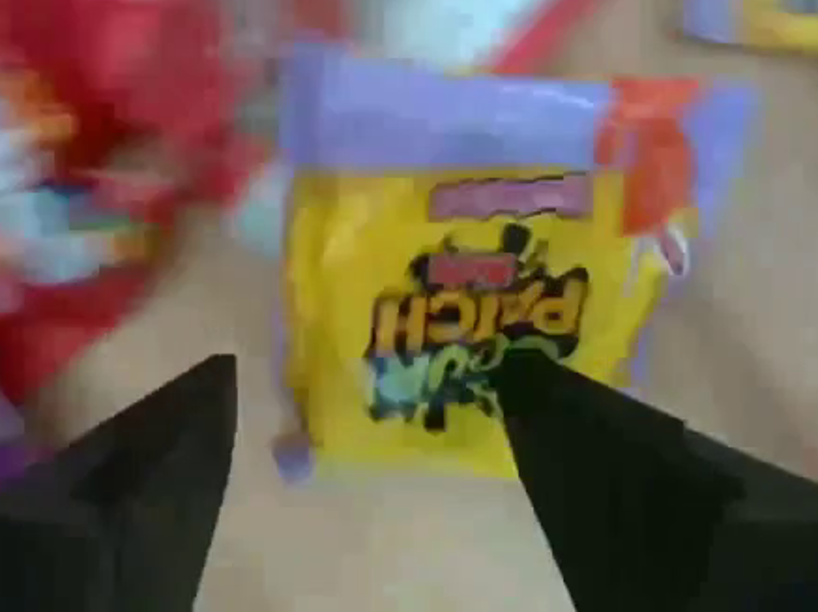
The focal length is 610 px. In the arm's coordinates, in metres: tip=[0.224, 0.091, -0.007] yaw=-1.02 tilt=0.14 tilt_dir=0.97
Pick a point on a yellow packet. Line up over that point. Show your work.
Yellow packet: pixel (485, 304)
Where the gripper would land: (382, 380)
Offset right in the picture: about 0.016 m
Offset up in the picture: about 0.016 m
Picture right, in the arm's axes = (cos(yaw), sin(yaw)) = (cos(-1.02), sin(-1.02)) = (0.523, -0.852)
Picture up, in the arm's axes = (-sin(yaw), cos(yaw)) = (0.852, 0.523)
Move = offset right * picture right + offset up * picture up = 0.016 * (0.523, -0.852) + 0.016 * (0.852, 0.523) = (0.022, -0.005) m
Goal = tip + move = (0.224, 0.091) + (0.022, -0.005) = (0.246, 0.086) m
Length of the move = sqrt(0.022^2 + (-0.005)^2) = 0.023 m
Already lined up (within 0.02 m)? 0.023 >= 0.02, so no
